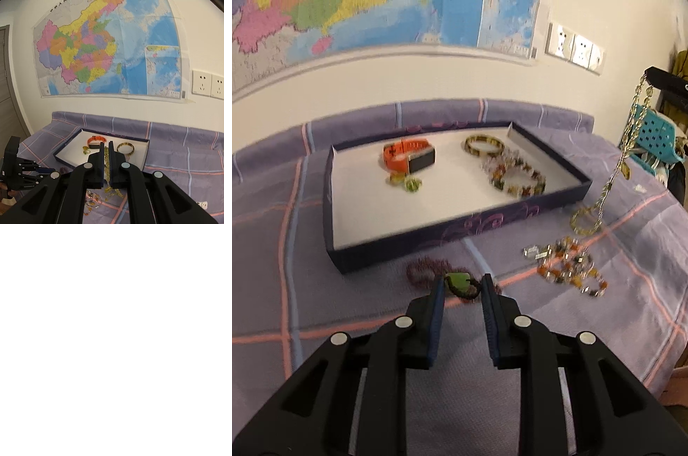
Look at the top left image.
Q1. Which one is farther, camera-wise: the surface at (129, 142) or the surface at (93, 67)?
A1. the surface at (93, 67)

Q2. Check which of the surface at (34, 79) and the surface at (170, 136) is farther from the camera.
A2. the surface at (34, 79)

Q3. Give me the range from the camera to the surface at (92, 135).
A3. roughly 43.8 centimetres

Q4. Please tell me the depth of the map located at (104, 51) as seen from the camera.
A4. roughly 38.3 centimetres

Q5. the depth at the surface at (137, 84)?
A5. roughly 39.1 centimetres

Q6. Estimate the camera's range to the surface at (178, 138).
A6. roughly 36.7 centimetres

